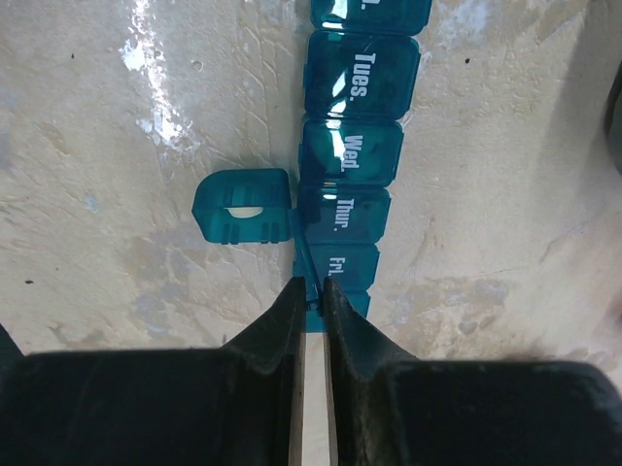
**When you look at this picture and think about how far things are from the camera, which would you say is nearer, the spot at [600, 19] or the spot at [551, 253]?**
the spot at [600, 19]

**Distance of the spot at [76, 344] from the lens? Roughly is fine.**
roughly 22 cm

**Hey, which is nearer the camera, the spot at [126, 100] or the spot at [512, 175]?**
the spot at [126, 100]

**Please tell me whether the spot at [442, 187] or the spot at [453, 266] is farther from the camera.**
the spot at [453, 266]

**Can you estimate how far the spot at [453, 266] is from the spot at [512, 175]? Roughly is fine.**
roughly 6 cm

